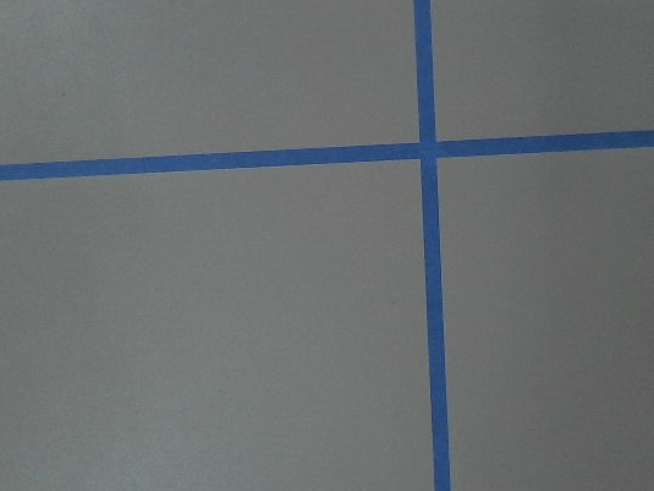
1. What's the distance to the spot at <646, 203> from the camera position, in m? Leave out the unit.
0.331
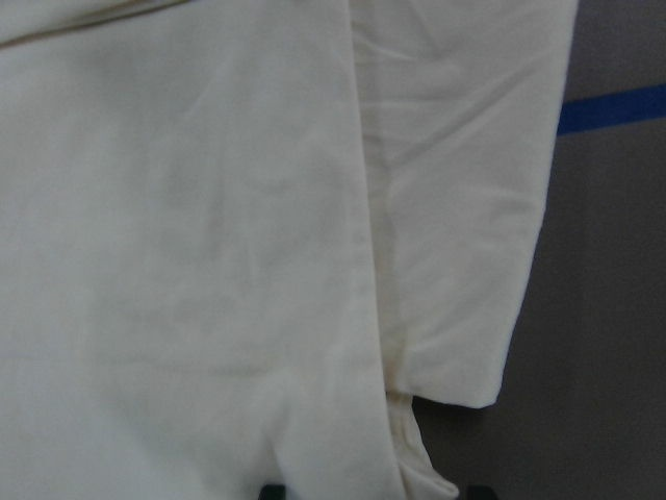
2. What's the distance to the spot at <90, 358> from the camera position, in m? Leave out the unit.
0.186
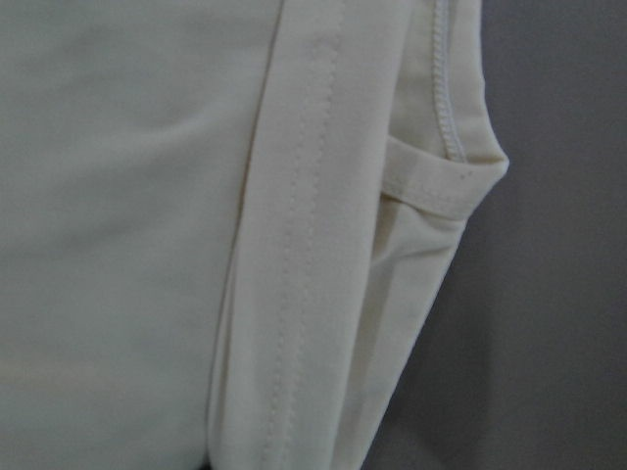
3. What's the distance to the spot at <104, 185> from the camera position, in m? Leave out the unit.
0.129
